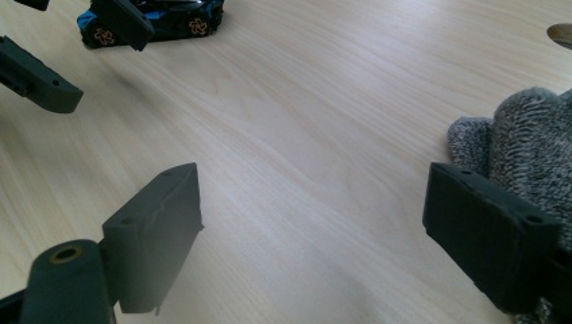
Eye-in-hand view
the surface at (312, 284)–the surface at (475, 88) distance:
20.0 centimeters
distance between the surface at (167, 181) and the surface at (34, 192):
16.7 centimeters
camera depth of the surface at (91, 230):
17.1 centimeters
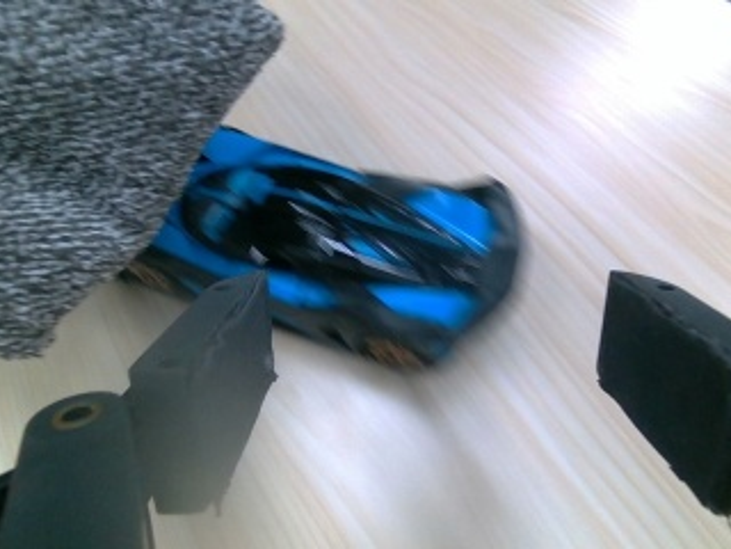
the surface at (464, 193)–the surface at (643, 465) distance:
10.7 centimeters
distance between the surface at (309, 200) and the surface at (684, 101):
21.6 centimeters
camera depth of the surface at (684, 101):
25.4 centimeters
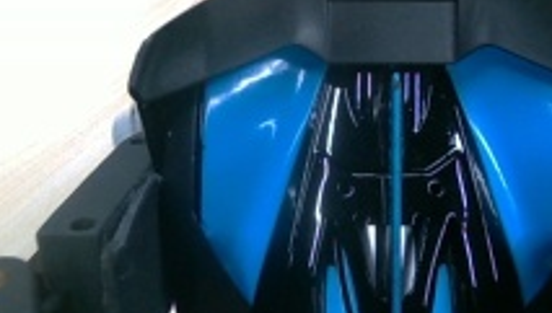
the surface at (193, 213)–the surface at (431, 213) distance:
3.2 centimeters
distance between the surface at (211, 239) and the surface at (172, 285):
1.2 centimeters
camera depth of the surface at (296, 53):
7.3 centimeters
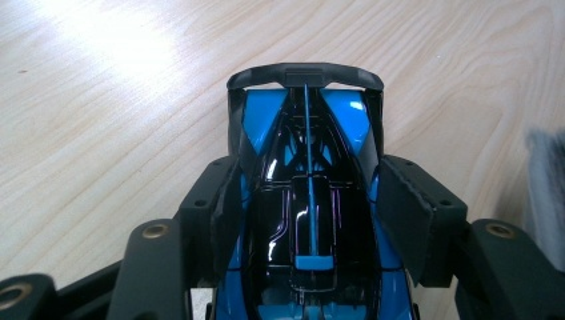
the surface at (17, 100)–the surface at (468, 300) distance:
22.3 centimeters
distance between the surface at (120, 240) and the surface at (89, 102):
8.7 centimeters
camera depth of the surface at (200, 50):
18.6 centimeters
